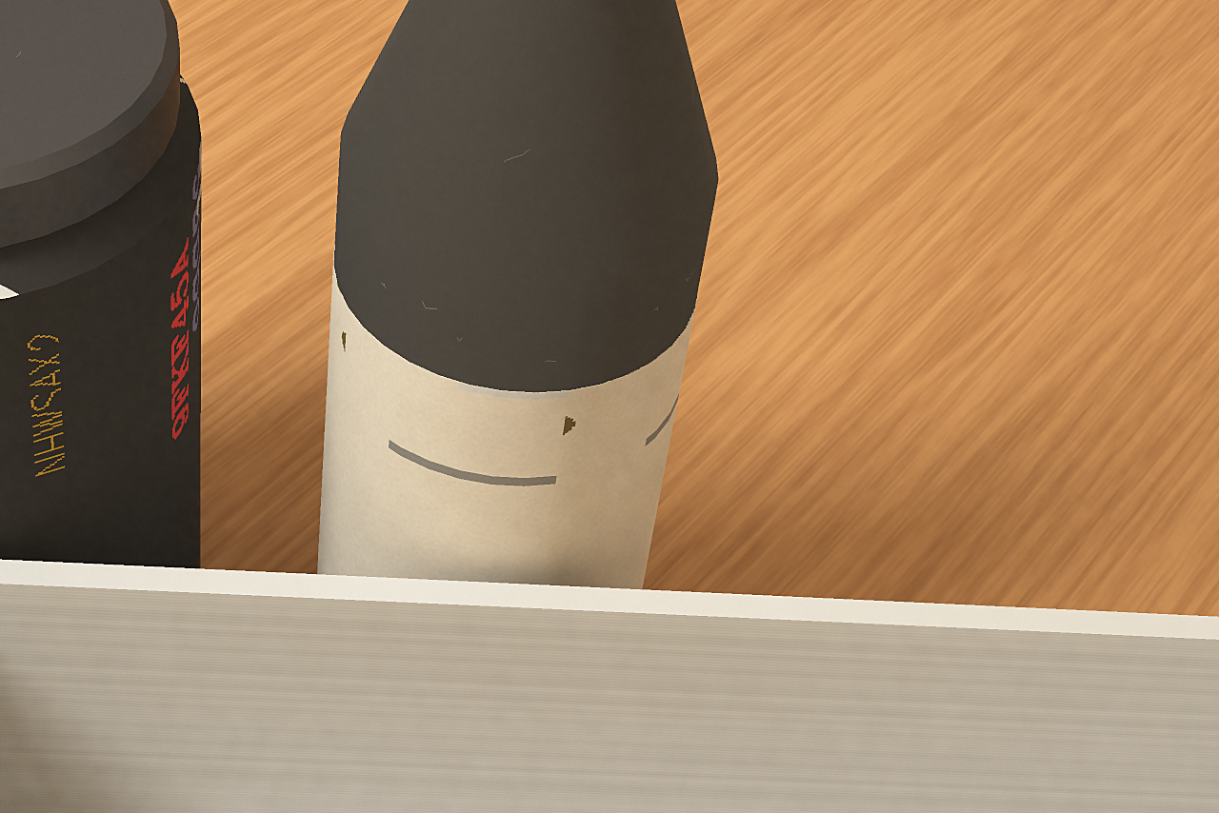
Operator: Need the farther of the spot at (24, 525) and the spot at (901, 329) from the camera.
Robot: the spot at (901, 329)
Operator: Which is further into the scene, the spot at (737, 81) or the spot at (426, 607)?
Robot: the spot at (737, 81)
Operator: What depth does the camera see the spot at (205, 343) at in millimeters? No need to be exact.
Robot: 548 millimetres
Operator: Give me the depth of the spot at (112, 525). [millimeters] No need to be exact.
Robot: 414 millimetres
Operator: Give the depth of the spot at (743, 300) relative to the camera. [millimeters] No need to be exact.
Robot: 580 millimetres
